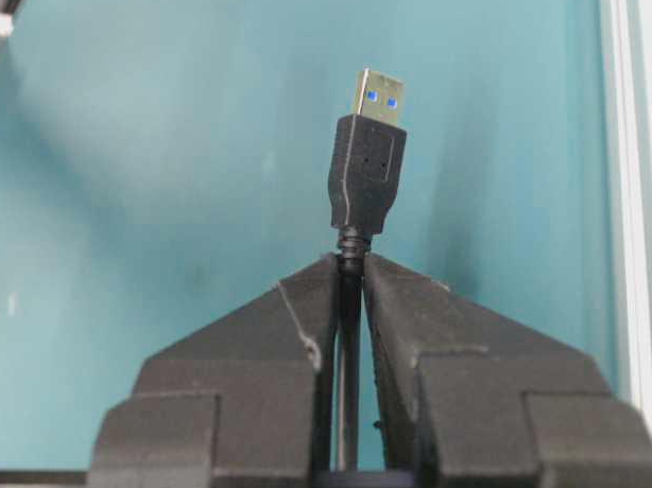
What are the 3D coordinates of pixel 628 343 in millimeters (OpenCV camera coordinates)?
(90, 29, 204)

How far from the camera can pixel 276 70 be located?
0.23 meters

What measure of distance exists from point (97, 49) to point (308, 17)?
7.3 cm

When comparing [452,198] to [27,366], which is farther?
[452,198]

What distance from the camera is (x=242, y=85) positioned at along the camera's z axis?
232mm

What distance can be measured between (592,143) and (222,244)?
128 mm

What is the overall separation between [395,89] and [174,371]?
0.10 m

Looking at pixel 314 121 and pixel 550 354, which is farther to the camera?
pixel 314 121

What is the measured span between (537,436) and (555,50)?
0.21 m

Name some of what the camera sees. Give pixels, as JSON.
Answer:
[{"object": "long thin black wire", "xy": [349, 336]}]

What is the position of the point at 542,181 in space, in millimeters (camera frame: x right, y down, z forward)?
(71, -20, 226)

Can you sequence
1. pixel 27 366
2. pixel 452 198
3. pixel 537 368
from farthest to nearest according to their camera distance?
pixel 452 198
pixel 27 366
pixel 537 368

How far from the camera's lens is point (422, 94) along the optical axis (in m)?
0.23

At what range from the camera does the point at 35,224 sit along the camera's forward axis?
21.1 cm

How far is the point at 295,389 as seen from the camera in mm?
74

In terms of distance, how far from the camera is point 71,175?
0.22 m

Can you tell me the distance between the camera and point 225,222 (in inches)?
8.46

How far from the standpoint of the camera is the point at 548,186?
22.6cm
